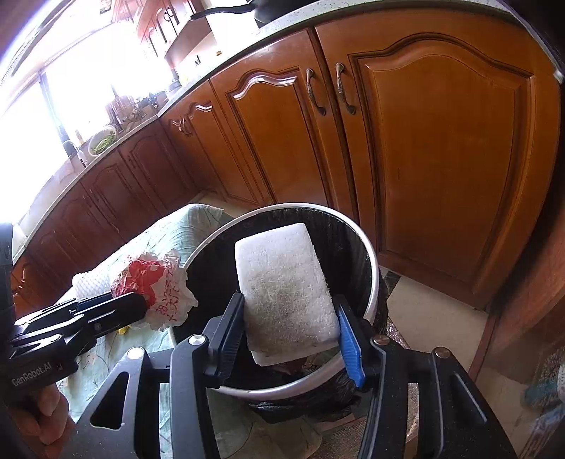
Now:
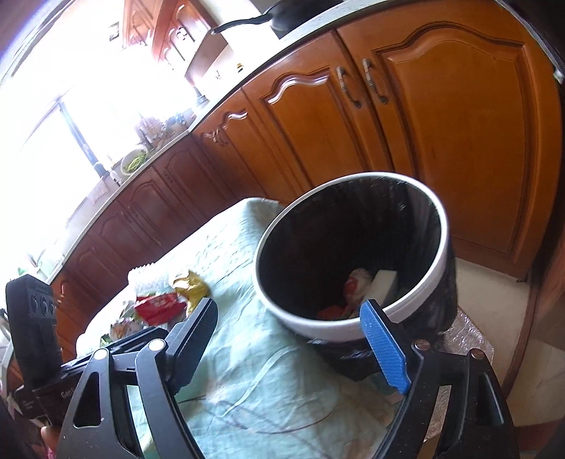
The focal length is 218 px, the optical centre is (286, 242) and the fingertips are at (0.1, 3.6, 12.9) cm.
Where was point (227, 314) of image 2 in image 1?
[151, 338]
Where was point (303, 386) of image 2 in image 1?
[217, 424]
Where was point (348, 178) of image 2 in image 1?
[284, 205]
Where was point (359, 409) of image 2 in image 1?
[272, 445]
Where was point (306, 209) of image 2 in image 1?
[236, 234]
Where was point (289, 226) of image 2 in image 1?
[214, 253]
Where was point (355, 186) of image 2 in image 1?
[290, 216]
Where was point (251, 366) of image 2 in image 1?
[165, 399]
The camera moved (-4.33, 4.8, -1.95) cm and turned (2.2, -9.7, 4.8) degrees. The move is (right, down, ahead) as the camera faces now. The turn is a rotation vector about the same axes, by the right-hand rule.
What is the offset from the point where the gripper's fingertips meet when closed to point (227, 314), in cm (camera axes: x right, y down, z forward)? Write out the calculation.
Match in image 1: (151, 338)
Lens distortion: too large to triangulate
Estimated depth: about 23.9 cm
Right of the camera: about -7.0 cm
Down from the camera: about 8.4 cm
Offset = (right, down, depth) - fingertips = (-7.0, 8.4, 23.9) - (0.1, 3.6, 12.9) = (-7.1, 4.8, 11.0) cm
Is that point where the fingertips would close? no
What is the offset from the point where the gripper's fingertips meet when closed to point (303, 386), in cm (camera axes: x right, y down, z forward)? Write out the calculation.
Match in image 1: (217, 424)
Lens distortion: too large to triangulate
Estimated depth: about 14.7 cm
Right of the camera: about 1.4 cm
Down from the camera: about 11.6 cm
Offset = (right, down, depth) - fingertips = (1.4, 11.6, 14.7) - (0.1, 3.6, 12.9) = (1.3, 8.0, 1.8) cm
Is that point where the fingertips would close? no
